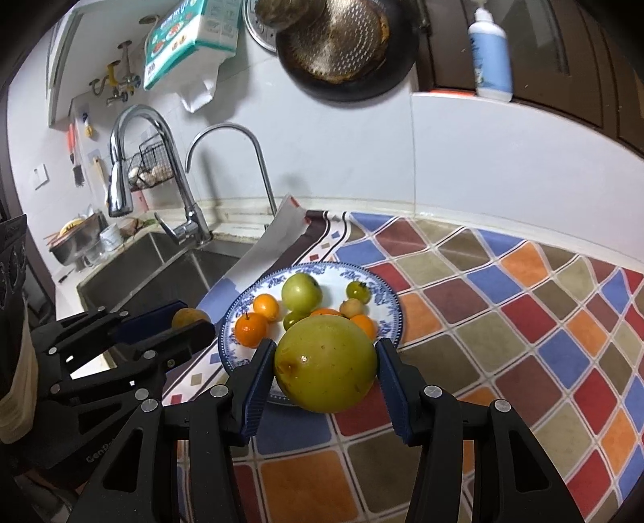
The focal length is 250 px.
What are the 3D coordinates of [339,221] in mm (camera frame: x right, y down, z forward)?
(25, -99, 443)

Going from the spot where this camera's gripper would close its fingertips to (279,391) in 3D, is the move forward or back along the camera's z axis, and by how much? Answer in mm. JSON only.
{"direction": "forward", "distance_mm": 83}

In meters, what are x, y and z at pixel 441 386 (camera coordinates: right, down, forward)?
(0.111, 0.104, 0.201)

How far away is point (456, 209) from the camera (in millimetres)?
354

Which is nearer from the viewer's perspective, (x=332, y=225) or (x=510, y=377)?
(x=510, y=377)

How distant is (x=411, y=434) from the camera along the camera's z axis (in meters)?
0.063

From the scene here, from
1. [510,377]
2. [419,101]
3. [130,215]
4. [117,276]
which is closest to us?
[510,377]

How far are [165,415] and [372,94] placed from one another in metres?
0.412

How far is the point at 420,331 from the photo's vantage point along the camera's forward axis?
0.259 meters

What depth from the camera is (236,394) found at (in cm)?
7.8

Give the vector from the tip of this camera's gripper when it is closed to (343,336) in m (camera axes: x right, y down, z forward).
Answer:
(0.006, -0.011, -0.026)

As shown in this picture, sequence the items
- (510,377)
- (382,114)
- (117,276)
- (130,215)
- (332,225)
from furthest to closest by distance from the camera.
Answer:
1. (130,215)
2. (117,276)
3. (332,225)
4. (382,114)
5. (510,377)

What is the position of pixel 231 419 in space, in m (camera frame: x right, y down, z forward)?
(-0.031, 0.047, 0.068)

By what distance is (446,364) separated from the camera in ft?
0.718

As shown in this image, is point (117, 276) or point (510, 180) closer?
point (510, 180)

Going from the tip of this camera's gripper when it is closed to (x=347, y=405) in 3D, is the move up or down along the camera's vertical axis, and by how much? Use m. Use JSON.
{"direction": "down", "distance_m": 0.022}

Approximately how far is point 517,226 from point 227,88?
0.609 m

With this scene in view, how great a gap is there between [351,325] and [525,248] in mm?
353

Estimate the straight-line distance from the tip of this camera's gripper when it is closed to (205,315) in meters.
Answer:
0.089

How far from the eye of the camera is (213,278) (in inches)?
17.80

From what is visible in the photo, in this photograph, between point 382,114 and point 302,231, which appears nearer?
point 382,114

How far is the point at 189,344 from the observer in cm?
12.7

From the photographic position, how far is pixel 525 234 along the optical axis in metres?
0.298

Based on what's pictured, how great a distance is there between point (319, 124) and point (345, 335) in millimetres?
391

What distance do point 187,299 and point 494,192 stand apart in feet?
1.822

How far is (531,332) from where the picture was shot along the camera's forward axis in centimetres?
21.7

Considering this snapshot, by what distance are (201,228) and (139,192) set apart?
598 millimetres
